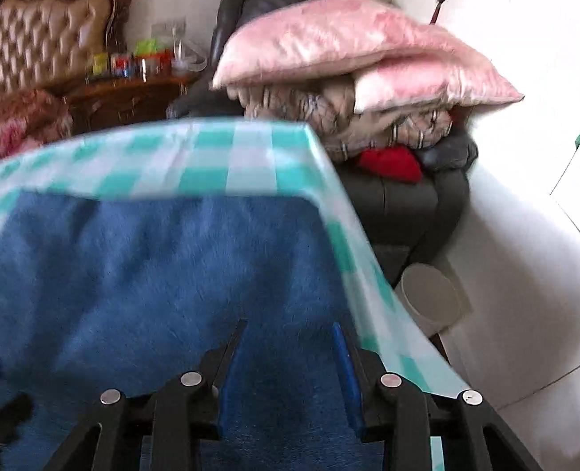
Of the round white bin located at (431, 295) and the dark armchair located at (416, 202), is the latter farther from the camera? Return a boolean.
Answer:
False
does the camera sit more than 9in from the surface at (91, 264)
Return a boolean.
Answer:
False
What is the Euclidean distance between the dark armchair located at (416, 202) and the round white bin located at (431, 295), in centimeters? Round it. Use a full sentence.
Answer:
The 3D distance between the dark armchair located at (416, 202) and the round white bin located at (431, 295) comes to 33cm.
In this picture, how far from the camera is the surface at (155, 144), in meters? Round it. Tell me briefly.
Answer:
The surface at (155, 144) sits 0.36m from the camera.
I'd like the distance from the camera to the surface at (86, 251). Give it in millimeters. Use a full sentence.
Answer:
Along the camera's viewing axis, the surface at (86, 251) is 165mm out.
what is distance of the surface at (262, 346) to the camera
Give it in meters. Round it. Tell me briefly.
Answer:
The surface at (262, 346) is at a depth of 0.14m.
